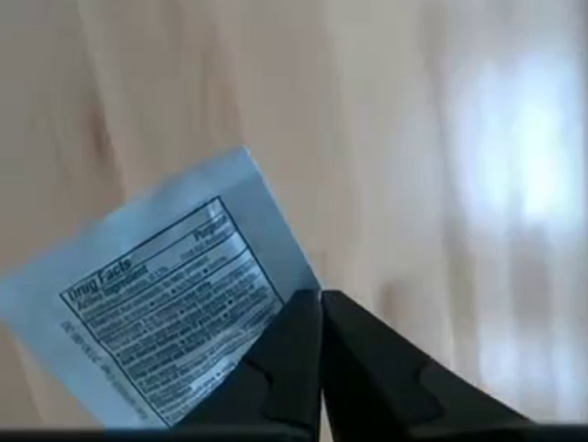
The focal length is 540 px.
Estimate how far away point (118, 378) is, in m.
0.106
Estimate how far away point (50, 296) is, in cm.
9.9
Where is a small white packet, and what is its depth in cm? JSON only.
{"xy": [143, 306], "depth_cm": 10.3}
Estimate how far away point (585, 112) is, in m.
0.280
